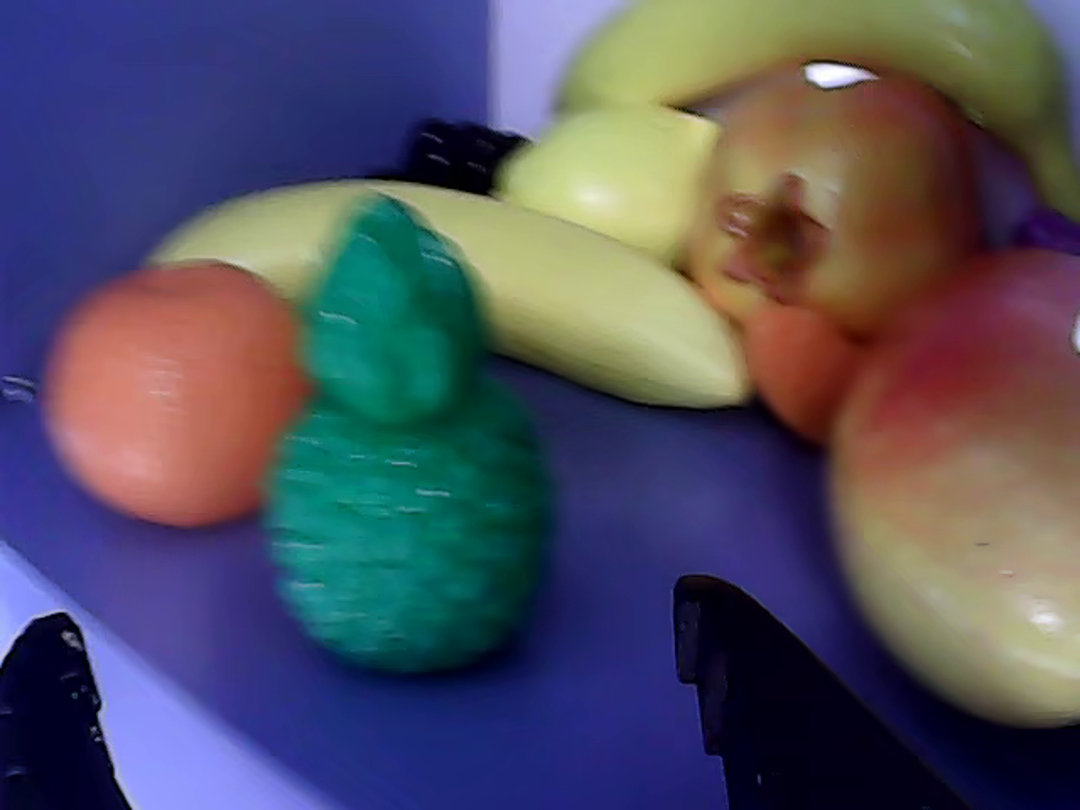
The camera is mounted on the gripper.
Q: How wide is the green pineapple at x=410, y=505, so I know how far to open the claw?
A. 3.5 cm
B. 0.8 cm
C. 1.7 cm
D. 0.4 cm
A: A
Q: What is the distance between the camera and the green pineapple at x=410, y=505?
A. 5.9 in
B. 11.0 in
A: A
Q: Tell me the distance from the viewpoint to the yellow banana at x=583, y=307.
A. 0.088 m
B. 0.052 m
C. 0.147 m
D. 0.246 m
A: D
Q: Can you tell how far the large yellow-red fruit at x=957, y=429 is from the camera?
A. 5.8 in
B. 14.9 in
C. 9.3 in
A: A
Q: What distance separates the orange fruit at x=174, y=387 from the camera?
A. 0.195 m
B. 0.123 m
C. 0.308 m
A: A
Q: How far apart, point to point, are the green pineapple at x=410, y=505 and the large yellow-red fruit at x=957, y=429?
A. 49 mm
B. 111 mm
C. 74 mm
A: C
